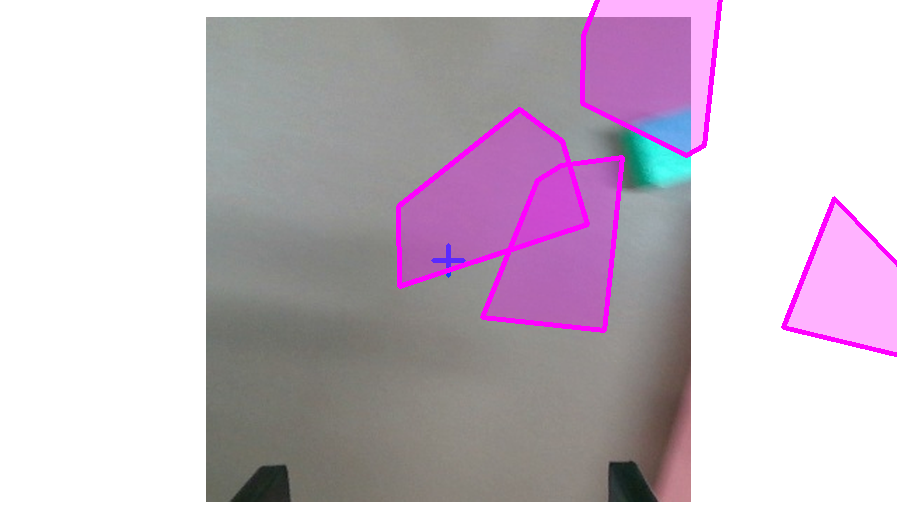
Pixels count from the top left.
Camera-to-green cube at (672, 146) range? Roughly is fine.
About 39cm.
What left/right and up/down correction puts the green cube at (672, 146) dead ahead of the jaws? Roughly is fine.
15cm right, 13cm up.
